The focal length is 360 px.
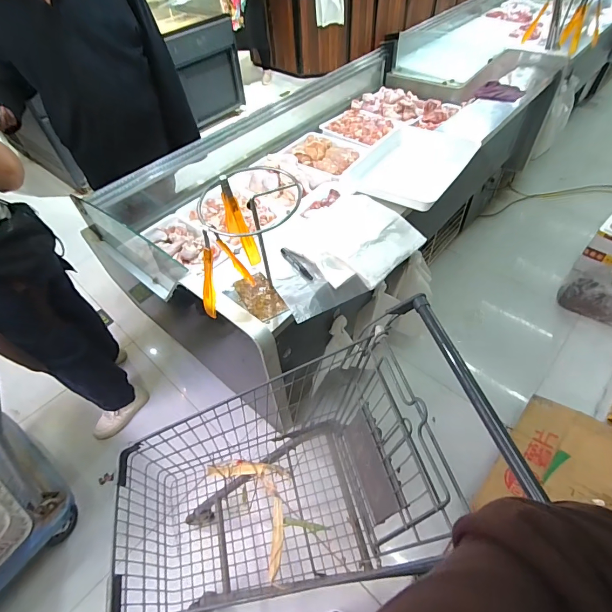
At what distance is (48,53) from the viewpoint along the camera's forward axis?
3.588ft

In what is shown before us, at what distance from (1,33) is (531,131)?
2228 millimetres

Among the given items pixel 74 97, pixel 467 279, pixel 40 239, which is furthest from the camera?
pixel 467 279

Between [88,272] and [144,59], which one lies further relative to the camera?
[88,272]

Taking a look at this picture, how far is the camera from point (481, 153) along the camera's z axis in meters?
1.648

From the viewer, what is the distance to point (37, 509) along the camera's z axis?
1.151 metres

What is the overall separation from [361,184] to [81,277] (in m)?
1.743

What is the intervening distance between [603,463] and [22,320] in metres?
1.821

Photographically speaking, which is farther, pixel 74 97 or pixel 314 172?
pixel 314 172

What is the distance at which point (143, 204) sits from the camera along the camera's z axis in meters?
1.505

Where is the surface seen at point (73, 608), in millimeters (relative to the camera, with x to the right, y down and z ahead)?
(-813, 1058, 1267)

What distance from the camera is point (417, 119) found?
194.2cm

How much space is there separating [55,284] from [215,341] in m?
0.761

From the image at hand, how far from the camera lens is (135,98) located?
1269 millimetres

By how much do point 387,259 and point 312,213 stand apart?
0.303 m

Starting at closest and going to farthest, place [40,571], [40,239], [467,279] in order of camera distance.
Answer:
[40,239]
[40,571]
[467,279]

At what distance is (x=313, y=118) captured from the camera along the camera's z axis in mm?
1977

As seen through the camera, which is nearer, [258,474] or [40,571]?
[258,474]

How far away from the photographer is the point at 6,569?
1.131 m

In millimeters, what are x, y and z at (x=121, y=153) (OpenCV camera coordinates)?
(-677, -560, 1331)

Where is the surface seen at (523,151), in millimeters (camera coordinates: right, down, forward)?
(1200, -851, 2000)

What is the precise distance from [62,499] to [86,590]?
0.389 metres

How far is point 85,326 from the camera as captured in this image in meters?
1.382
